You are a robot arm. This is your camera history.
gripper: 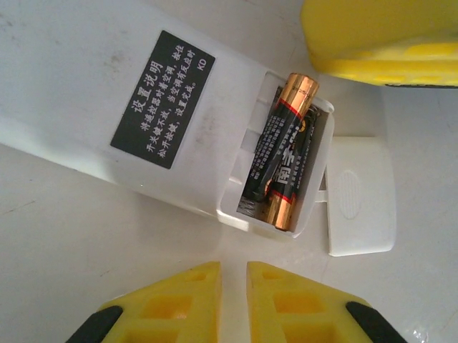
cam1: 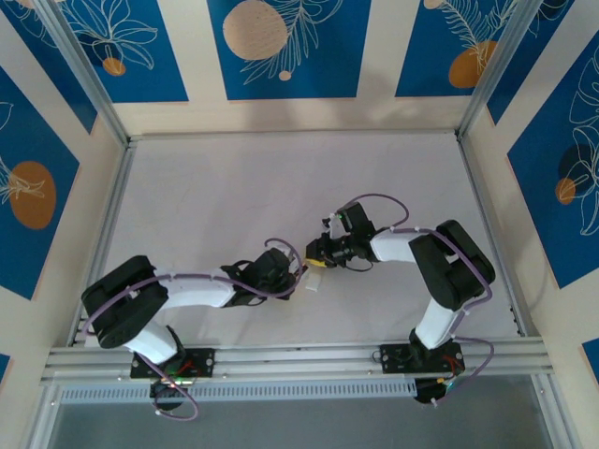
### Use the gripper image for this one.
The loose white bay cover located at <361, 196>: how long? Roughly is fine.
It's about 5 centimetres long.

